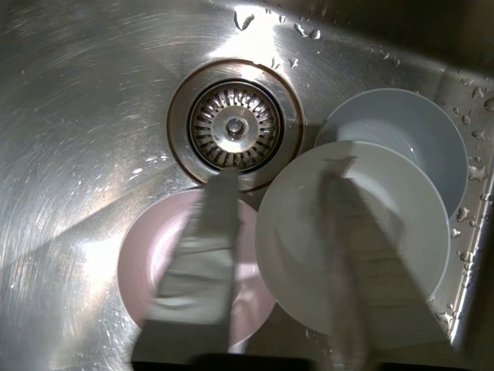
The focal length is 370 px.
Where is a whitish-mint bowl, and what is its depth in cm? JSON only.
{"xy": [294, 247], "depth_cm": 22.8}
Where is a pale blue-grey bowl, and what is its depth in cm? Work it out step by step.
Pixel: (402, 120)
Endpoints: (340, 105), (467, 173)
Span in the image = sqrt((467 - 340)^2 + (173 - 105)^2) = 144 px
True span: about 11.4 cm
Depth = focal length * true span / span in the image = 370 * 11.4 / 144 = 29.3 cm
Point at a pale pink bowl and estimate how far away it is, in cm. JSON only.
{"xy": [137, 265], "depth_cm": 28.9}
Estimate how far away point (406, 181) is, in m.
0.227
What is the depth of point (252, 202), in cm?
30.3
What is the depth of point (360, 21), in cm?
29.7
